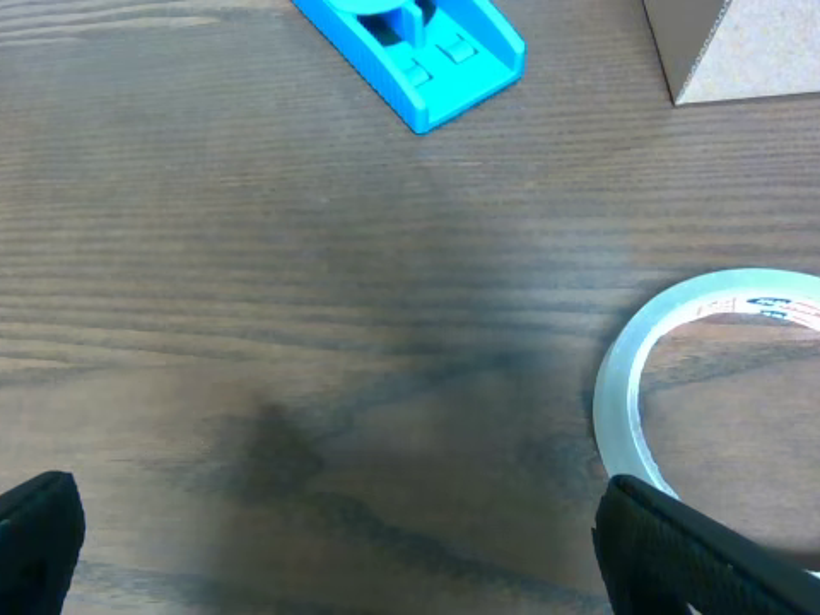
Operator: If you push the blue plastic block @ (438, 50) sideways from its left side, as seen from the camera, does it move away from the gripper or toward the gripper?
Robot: away from the gripper
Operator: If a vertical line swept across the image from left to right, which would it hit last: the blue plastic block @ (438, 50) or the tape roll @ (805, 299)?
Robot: the tape roll
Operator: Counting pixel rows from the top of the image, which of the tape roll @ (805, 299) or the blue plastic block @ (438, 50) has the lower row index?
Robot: the blue plastic block
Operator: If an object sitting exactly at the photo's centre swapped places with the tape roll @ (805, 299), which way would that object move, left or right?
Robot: right
